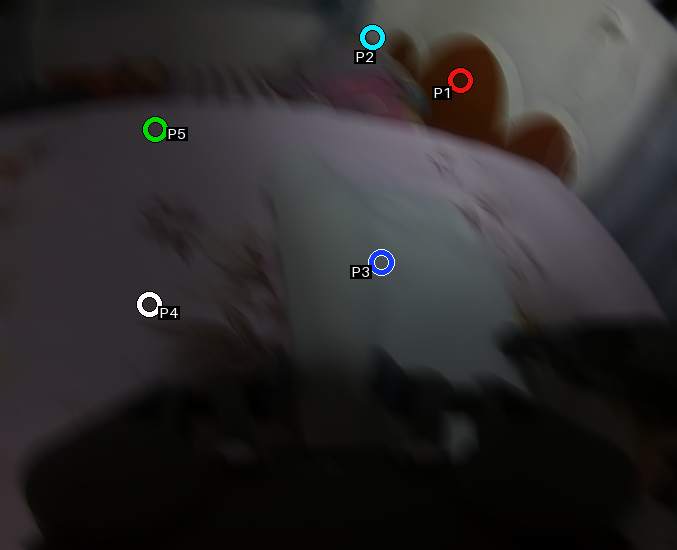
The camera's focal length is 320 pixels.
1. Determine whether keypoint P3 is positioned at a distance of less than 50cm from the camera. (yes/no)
Yes
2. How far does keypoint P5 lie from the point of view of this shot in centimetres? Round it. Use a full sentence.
From the viewpoint of this photo, keypoint P5 is 28cm away.
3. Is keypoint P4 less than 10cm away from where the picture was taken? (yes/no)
No
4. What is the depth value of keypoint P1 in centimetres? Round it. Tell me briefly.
The depth at keypoint P1 is 117cm.
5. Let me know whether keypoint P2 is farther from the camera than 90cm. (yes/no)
Yes
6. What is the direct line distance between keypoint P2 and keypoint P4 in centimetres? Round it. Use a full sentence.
A string stretched from keypoint P2 to keypoint P4 would measure 208cm.
